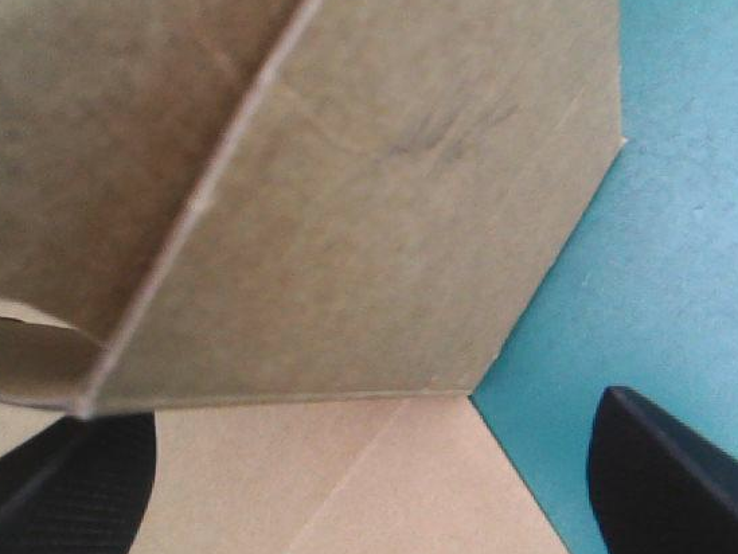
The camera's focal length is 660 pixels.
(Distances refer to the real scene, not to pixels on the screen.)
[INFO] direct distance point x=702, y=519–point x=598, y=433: 0.03 metres
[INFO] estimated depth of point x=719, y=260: 0.22 metres
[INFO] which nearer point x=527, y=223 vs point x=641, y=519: point x=641, y=519
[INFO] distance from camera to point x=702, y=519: 0.09 metres
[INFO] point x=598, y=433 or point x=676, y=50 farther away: point x=676, y=50
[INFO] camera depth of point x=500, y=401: 0.24 metres
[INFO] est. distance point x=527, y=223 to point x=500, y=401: 0.08 metres
